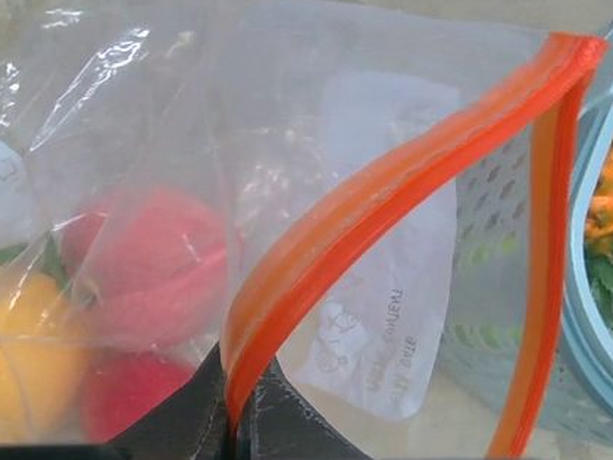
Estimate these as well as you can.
Seen from the camera, the point at <272, 275> lies at a depth of 9.5 cm.
The straight-line distance between the point at <227, 366> and the point at <199, 103> is 28.3 cm.
The point at <319, 38> has a depth from the camera of 41.8 cm.
The nearer to the camera, of the point at <606, 88> and the point at <384, 175>, is the point at <384, 175>.
